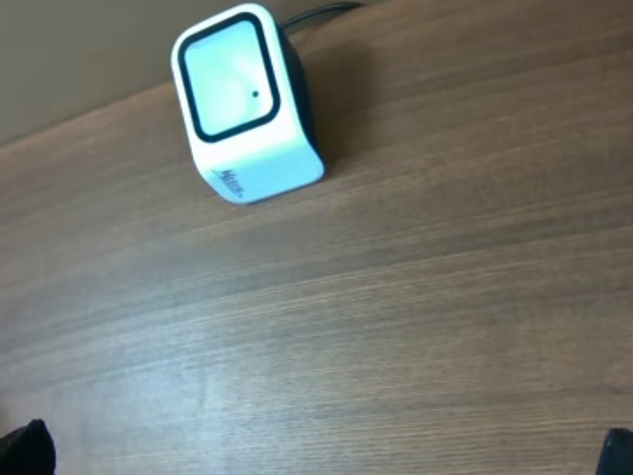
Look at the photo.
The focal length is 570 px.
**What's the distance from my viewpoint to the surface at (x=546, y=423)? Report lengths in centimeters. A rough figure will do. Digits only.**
33

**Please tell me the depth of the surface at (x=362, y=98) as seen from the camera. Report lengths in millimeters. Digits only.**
456

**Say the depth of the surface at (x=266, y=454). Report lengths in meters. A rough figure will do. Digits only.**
0.39

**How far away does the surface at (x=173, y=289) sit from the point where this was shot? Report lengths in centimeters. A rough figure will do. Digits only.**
47

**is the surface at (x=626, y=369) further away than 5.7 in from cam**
Yes.

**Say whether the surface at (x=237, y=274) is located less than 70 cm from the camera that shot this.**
Yes.

